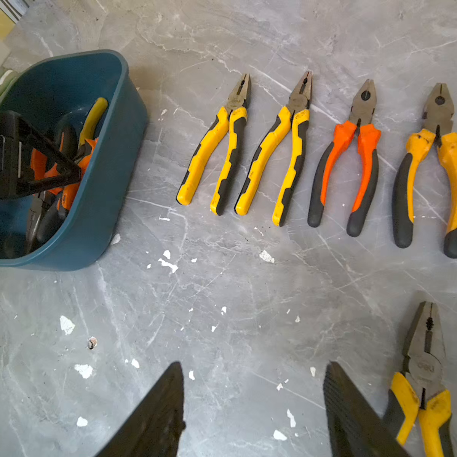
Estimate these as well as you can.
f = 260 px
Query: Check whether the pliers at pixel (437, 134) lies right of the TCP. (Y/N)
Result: Y.
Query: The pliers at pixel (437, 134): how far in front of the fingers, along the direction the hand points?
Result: 192 millimetres.
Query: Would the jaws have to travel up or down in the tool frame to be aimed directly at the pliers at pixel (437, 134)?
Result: Up.
